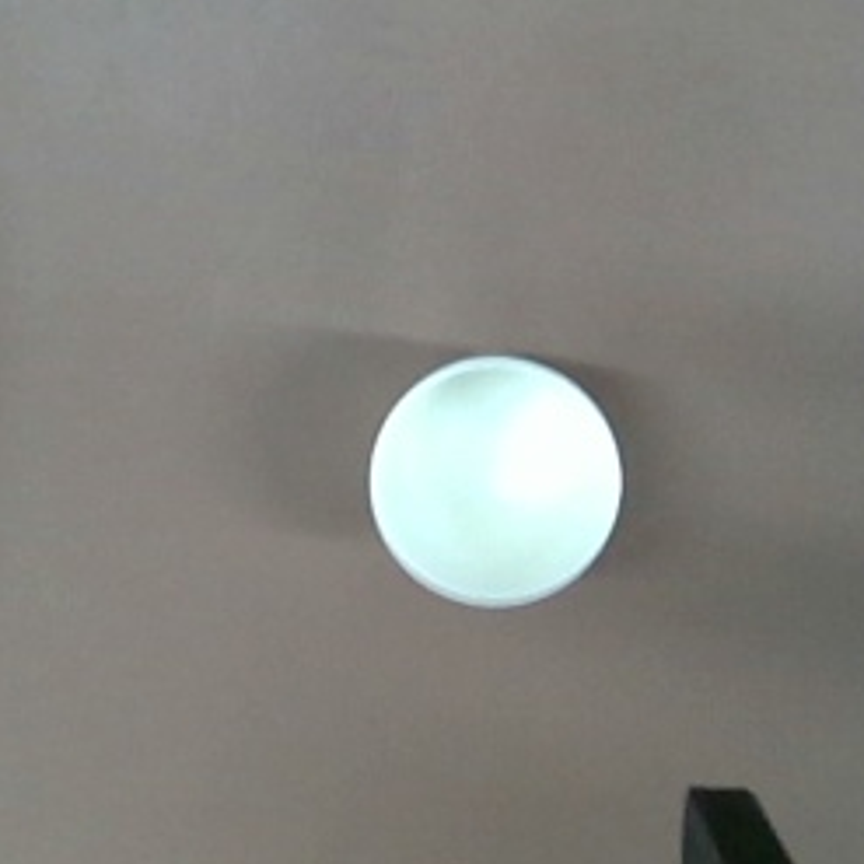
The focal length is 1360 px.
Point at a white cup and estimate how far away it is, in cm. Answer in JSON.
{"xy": [491, 456], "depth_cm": 43.3}
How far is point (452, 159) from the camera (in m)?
0.486
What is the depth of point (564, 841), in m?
0.520
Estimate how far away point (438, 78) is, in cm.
48.2
